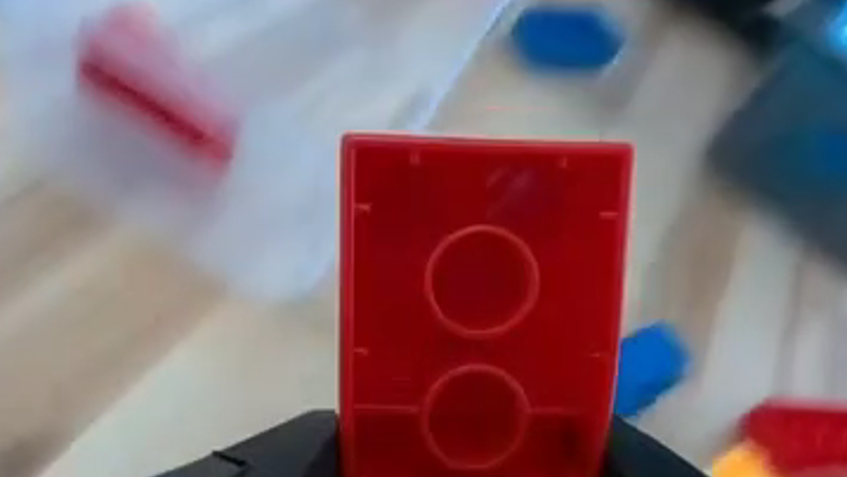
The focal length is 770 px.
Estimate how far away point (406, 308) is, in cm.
9.0
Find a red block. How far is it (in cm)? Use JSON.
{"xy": [480, 218], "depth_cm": 8.9}
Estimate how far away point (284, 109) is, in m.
0.342
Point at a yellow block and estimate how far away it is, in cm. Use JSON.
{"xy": [742, 464], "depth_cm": 29.5}
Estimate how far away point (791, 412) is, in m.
0.323
